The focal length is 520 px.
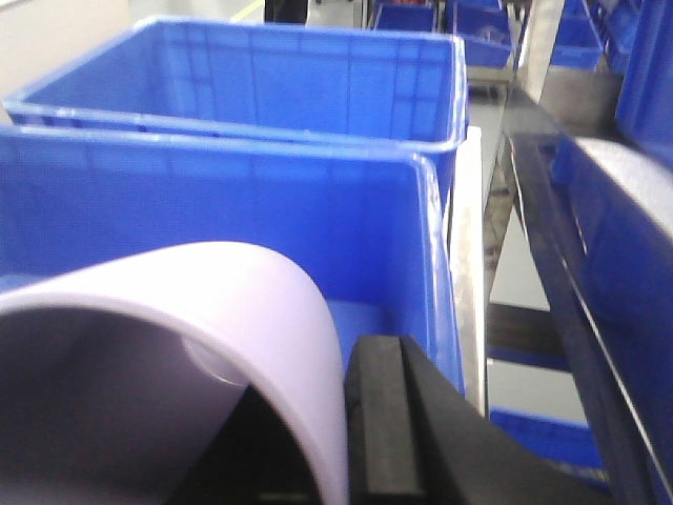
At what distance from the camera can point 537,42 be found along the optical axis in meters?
0.657

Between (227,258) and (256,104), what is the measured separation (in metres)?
0.668

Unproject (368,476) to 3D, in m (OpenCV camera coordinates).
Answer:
(0.005, 0.036, 0.078)

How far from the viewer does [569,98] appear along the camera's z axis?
682mm

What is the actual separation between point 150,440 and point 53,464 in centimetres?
2.5

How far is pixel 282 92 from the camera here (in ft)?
2.409

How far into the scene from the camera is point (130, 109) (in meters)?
0.669

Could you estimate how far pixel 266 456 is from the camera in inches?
3.37

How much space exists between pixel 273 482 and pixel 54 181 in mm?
443

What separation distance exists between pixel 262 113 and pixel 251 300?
69.0 cm

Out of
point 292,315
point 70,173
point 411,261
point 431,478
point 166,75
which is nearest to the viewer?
point 431,478

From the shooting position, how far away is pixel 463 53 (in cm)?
62.4

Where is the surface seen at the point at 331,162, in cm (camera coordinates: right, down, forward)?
(-0.3, -5.6, 41.0)

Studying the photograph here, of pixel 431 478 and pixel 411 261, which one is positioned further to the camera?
pixel 411 261

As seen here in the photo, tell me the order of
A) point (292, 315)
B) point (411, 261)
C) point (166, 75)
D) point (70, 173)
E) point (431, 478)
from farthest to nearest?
point (166, 75), point (70, 173), point (411, 261), point (292, 315), point (431, 478)

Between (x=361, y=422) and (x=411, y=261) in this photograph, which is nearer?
(x=361, y=422)

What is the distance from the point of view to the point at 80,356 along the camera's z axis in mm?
125

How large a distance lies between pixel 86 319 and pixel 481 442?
96mm

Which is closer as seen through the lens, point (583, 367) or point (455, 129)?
point (583, 367)

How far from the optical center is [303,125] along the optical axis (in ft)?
2.487

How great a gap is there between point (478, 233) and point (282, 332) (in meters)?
0.502

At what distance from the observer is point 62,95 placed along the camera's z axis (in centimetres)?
54.5

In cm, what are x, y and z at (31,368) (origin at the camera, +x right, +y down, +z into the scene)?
(-6.7, 3.0, 11.5)
